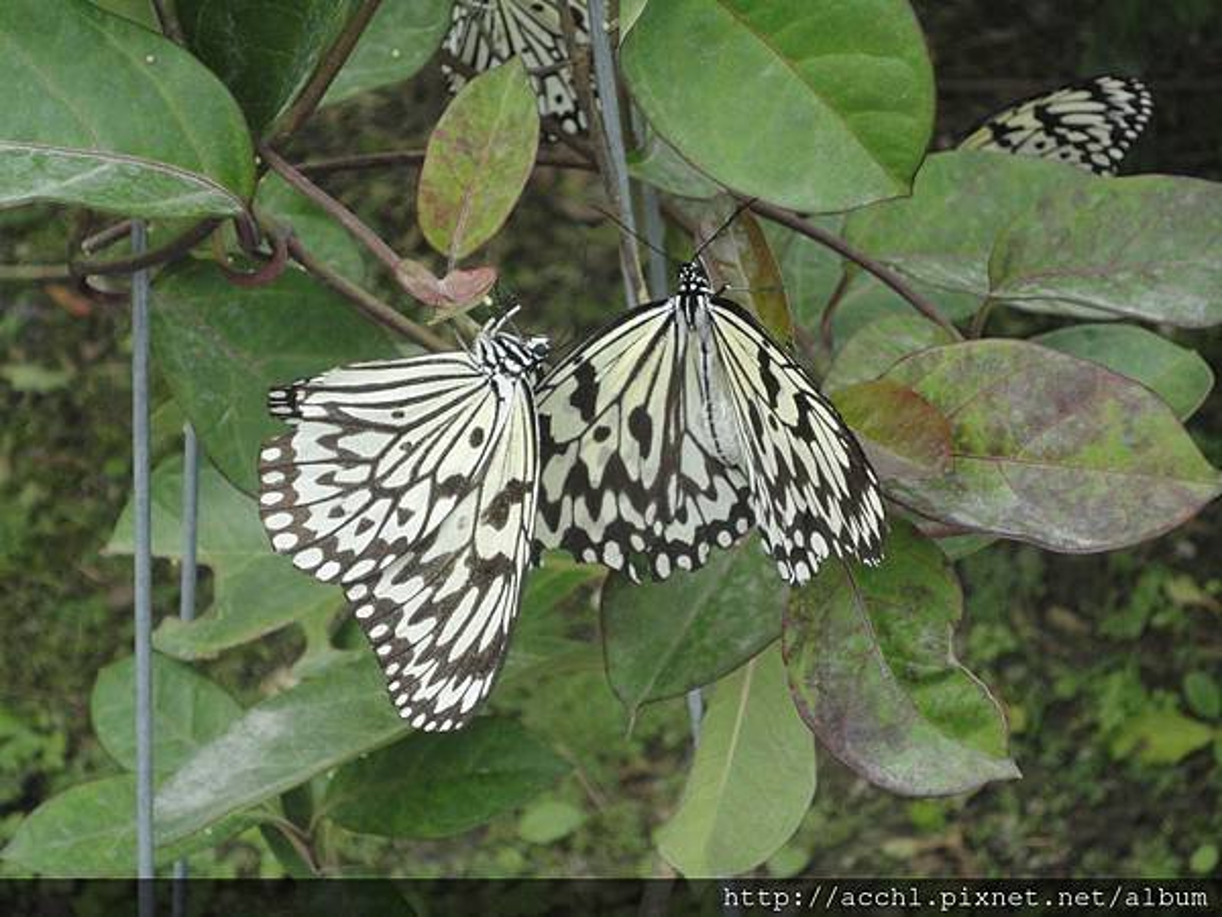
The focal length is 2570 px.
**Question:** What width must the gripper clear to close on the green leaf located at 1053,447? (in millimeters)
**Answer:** I'd say 32 mm.

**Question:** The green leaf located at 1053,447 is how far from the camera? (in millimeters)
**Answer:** Estimated at 440 mm.

